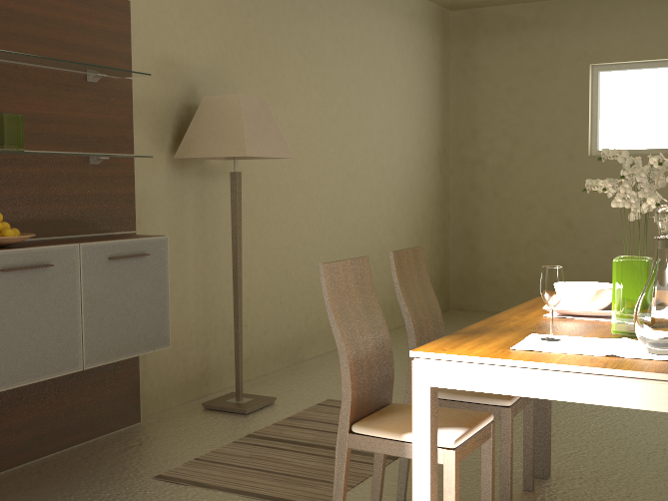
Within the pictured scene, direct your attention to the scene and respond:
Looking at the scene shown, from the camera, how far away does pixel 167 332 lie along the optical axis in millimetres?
4450

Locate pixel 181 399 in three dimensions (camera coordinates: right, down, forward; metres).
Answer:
(-0.90, 0.87, 5.18)

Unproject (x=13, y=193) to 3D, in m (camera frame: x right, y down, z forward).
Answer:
(-1.45, -0.26, 4.00)

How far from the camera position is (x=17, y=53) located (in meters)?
3.67

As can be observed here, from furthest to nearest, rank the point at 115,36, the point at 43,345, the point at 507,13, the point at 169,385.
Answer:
the point at 507,13, the point at 169,385, the point at 115,36, the point at 43,345

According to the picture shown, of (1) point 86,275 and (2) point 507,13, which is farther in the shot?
(2) point 507,13

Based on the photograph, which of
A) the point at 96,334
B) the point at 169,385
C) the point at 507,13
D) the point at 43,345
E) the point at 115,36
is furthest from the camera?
the point at 507,13

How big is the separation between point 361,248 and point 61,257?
369cm

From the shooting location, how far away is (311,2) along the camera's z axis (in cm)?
638

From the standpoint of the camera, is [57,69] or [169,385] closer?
[57,69]

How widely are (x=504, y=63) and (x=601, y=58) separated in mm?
918

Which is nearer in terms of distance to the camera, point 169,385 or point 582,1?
point 169,385

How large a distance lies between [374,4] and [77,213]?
3.83 metres

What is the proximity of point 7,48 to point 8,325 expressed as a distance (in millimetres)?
1272

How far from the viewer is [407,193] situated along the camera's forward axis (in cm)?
800

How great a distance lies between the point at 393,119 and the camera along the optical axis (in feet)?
25.2

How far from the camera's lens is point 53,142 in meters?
4.20

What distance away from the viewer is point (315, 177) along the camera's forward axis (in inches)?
256

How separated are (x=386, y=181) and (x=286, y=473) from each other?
4045mm

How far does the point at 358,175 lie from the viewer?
7131 mm

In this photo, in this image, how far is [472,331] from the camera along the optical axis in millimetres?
2969

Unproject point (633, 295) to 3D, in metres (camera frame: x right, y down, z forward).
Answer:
(0.96, 0.15, 2.84)

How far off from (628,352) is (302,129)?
13.4 ft
